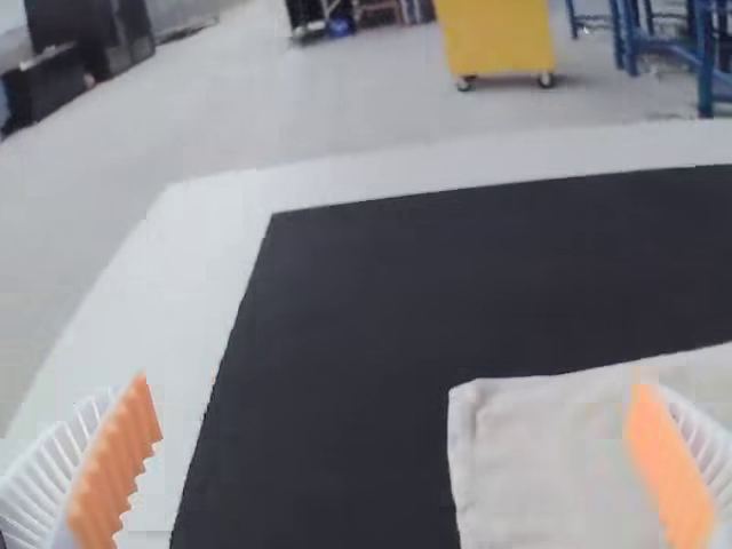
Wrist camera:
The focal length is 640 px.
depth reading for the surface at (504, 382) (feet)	1.7
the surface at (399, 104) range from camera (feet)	11.4
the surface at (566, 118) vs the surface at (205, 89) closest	surface at (566, 118)
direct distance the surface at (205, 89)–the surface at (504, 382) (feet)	15.3
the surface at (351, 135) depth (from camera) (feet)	10.2
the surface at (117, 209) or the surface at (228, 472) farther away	surface at (117, 209)
